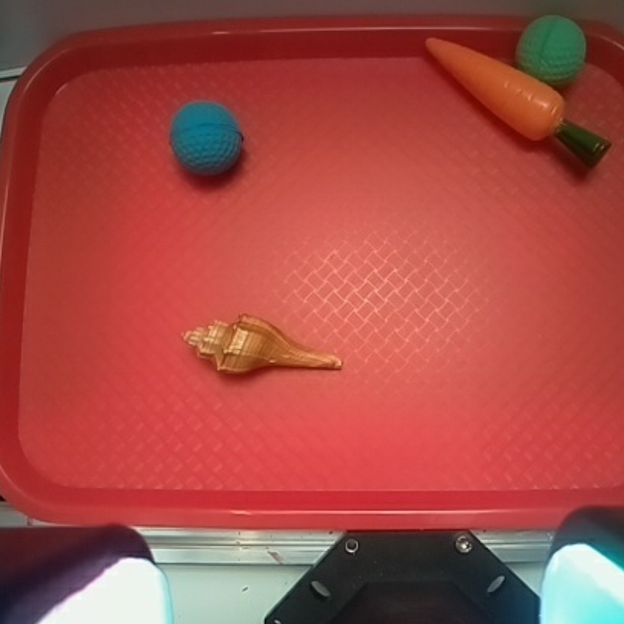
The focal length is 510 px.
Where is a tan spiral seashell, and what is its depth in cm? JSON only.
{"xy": [254, 347], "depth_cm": 27.4}
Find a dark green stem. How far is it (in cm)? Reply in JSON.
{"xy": [581, 144], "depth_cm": 27.7}
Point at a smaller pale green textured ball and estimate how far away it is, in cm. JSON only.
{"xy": [549, 51], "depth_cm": 27.9}
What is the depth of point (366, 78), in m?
0.31
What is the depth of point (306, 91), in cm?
30.7
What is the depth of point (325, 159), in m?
0.30
